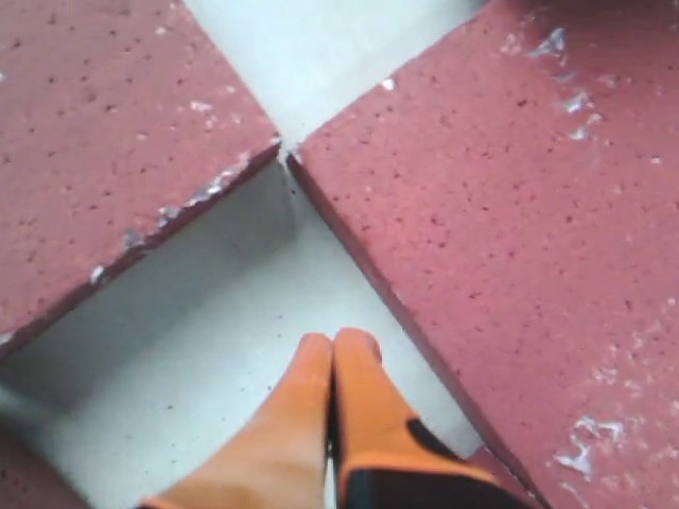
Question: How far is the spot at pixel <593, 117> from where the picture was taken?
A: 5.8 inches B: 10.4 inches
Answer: A

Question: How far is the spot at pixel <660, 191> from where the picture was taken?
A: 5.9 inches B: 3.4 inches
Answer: A

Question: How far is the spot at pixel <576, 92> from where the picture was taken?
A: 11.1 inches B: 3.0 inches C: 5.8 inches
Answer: C

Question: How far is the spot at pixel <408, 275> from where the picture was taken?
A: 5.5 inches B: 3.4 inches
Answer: A

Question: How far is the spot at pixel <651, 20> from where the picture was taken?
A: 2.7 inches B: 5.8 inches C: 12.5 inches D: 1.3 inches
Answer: B

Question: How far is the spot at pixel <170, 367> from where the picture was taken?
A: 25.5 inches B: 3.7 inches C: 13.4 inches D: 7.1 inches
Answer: D

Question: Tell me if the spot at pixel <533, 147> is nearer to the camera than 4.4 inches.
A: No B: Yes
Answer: A

